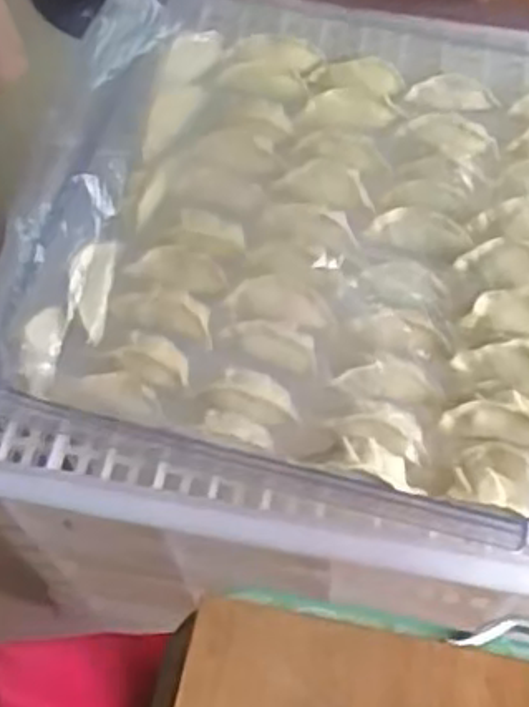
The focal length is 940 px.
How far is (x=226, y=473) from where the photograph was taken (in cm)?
59.4

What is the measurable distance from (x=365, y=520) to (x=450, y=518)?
0.207 feet

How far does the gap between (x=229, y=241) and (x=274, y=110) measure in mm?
115

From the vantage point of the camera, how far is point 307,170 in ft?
2.18

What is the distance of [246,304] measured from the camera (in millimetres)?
639

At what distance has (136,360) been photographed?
0.60 m

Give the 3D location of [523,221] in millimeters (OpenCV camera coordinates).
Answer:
(178, -90, 632)

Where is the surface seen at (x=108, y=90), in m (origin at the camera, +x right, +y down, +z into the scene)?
(-0.109, -0.183, 0.646)

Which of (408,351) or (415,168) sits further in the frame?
(415,168)

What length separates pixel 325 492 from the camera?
1.824 feet

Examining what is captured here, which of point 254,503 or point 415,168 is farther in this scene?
point 415,168

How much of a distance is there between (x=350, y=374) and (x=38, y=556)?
349mm

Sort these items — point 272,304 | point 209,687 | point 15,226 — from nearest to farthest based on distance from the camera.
1. point 209,687
2. point 15,226
3. point 272,304

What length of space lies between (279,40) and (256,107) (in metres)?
0.07

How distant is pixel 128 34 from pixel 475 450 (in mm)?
366

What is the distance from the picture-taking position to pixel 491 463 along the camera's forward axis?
1.873 feet

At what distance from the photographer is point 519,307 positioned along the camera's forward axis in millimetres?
591

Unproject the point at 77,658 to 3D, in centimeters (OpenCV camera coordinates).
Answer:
(-9.1, 14.8, 48.5)

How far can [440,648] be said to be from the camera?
0.44 m

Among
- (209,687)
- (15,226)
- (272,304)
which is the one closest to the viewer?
(209,687)

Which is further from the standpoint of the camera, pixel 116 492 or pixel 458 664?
pixel 116 492

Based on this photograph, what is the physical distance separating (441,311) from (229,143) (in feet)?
0.64

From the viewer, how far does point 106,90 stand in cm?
64.5
